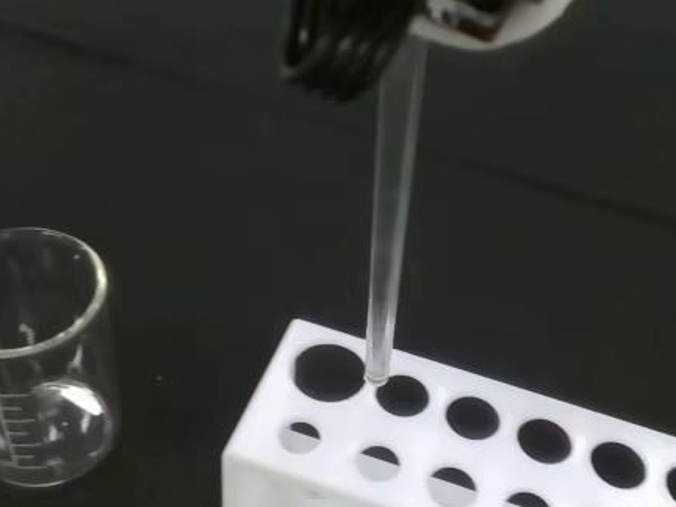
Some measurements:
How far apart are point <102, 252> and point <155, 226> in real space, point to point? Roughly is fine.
Around 34 mm.
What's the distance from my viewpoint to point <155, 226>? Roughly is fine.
About 558 mm from the camera.
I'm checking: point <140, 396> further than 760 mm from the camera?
No
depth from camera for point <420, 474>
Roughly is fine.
The camera is 359 mm from point <420, 474>.
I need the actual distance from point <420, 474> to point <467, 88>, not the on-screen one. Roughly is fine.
Looks like 382 mm.
